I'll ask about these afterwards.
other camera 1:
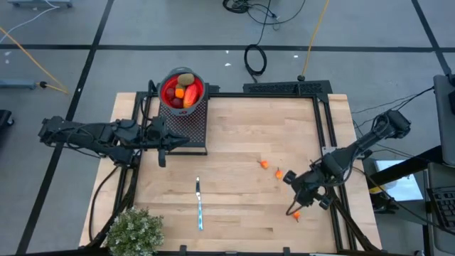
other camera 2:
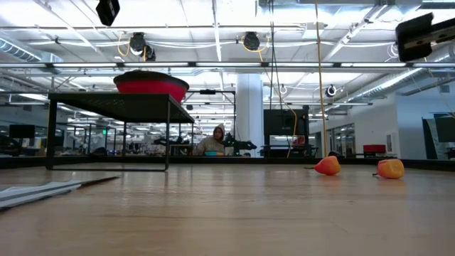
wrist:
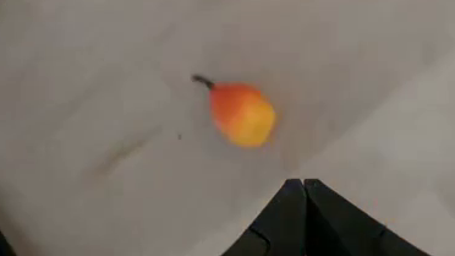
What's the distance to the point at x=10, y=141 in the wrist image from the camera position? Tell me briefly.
Close to 23.5 cm.
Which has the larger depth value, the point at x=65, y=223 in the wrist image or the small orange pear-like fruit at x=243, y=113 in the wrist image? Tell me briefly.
It's the point at x=65, y=223 in the wrist image.
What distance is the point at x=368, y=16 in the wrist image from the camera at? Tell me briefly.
20.2 cm from the camera.
